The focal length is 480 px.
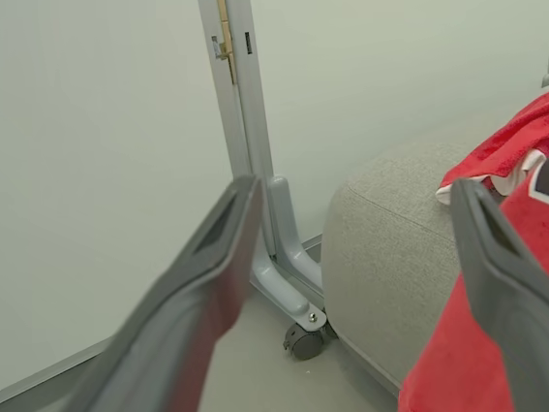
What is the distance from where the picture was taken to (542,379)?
6.2 centimetres

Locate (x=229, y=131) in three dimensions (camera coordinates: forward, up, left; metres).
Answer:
(0.795, 0.124, 0.071)

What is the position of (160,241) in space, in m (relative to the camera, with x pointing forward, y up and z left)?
(0.798, -0.056, 0.178)

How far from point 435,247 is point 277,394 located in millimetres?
393

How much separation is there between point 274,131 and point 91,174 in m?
0.301

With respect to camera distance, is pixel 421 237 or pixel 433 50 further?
pixel 433 50

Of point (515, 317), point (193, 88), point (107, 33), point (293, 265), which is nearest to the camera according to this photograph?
point (515, 317)

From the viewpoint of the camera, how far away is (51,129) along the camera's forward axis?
65.7cm

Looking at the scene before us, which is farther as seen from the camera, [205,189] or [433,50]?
[433,50]

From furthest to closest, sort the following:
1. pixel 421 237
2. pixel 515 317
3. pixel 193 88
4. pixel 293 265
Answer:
pixel 293 265
pixel 193 88
pixel 421 237
pixel 515 317

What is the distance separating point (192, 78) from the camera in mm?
733

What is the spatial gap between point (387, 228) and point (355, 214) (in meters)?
0.058

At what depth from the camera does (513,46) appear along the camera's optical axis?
1.124 m

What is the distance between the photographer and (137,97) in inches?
27.54

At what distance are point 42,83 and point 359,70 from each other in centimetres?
53.5

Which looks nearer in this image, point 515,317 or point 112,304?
point 515,317

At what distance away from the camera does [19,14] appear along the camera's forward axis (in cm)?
59.3

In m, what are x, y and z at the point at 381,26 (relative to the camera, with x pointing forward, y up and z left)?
(0.879, 0.348, -0.206)

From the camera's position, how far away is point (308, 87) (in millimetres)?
841

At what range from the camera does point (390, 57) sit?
3.014 ft

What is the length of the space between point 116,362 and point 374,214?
506 mm

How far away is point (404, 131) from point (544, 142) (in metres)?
0.624

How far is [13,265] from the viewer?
0.693 metres
